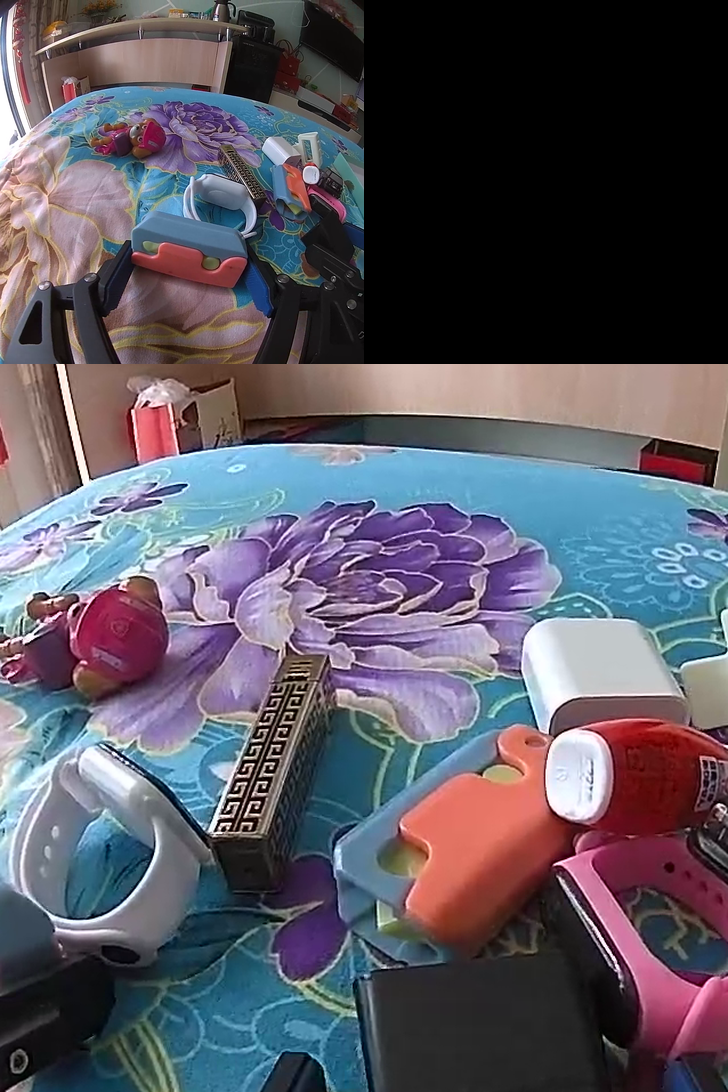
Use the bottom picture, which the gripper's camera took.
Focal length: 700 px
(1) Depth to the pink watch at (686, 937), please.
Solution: 14.5 cm.
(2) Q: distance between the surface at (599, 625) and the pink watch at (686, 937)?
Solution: 10.6 cm.
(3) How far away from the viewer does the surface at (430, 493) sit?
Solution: 38.3 cm.
